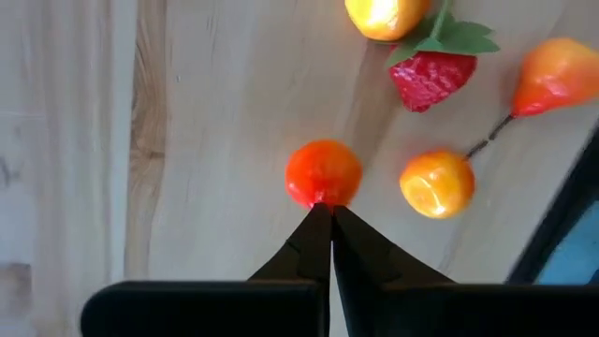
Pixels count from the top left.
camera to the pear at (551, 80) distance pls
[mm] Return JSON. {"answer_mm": 124}
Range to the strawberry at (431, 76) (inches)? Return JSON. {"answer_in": 4.5}
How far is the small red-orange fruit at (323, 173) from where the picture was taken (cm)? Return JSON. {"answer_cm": 11.8}
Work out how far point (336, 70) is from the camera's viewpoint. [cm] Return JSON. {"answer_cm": 13.3}
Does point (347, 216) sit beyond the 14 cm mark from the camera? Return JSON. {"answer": false}
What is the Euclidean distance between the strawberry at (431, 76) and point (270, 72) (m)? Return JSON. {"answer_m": 0.065}
